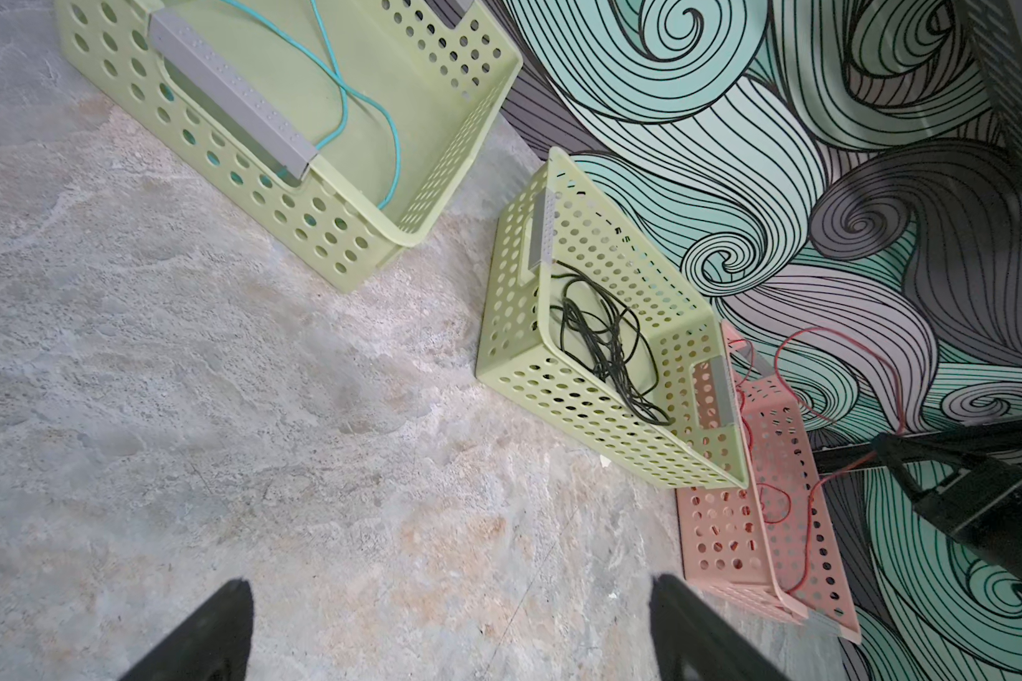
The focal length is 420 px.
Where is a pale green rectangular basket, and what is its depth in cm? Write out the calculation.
Location: (655, 450)
Endpoints: (496, 239), (737, 487)
Size in the image = √((737 − 496)² + (487 − 239)²) = 346 px
Actual size ≈ 30.6 cm
Depth = focal length × actual size ÷ size in the image = 420 × 30.6 ÷ 346 = 37.1 cm
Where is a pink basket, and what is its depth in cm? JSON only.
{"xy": [742, 557], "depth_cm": 39.2}
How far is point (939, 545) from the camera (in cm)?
64.2
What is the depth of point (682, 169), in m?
0.535
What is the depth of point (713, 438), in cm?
43.6
